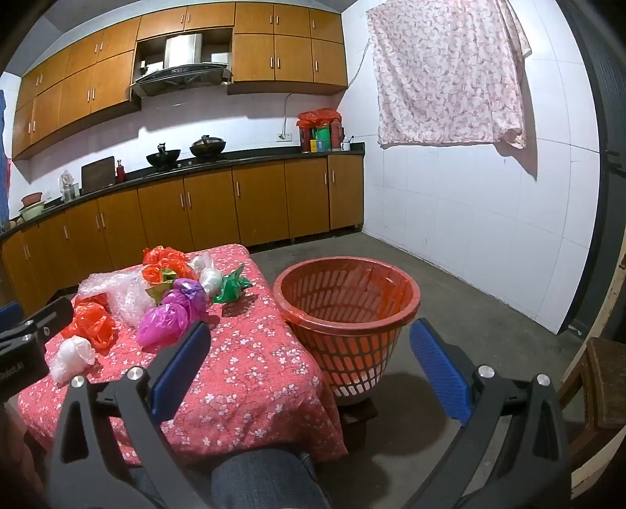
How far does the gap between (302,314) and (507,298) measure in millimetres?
1298

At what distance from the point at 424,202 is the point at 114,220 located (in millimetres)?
2263

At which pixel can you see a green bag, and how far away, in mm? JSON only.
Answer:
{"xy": [231, 290], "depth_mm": 380}

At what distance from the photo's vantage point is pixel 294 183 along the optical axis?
1857 millimetres

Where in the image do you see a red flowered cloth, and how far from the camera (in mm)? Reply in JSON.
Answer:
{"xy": [250, 376], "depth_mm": 253}

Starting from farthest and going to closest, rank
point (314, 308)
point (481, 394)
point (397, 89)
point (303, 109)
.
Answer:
point (303, 109), point (397, 89), point (314, 308), point (481, 394)

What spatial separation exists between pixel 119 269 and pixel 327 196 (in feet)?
6.11

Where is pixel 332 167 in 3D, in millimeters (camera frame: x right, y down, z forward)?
(175, -745, 1928)

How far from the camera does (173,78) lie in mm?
1293

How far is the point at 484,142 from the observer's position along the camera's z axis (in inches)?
37.23

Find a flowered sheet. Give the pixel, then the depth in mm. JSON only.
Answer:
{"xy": [446, 74], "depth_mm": 983}

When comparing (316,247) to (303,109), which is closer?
(316,247)

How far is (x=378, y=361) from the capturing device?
399mm

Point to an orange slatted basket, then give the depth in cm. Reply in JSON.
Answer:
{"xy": [348, 309], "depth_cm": 59.4}

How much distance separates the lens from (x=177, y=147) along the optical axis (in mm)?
1812

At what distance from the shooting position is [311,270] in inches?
21.69

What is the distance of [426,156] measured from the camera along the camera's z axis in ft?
4.48

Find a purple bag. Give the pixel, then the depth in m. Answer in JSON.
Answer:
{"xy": [168, 317], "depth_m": 0.294}

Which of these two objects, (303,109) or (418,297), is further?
(303,109)

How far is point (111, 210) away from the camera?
131.3 centimetres

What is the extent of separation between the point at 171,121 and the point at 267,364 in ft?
7.70

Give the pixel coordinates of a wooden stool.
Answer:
(599, 384)

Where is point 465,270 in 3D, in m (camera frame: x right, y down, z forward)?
(0.963, 0.092, 1.280)
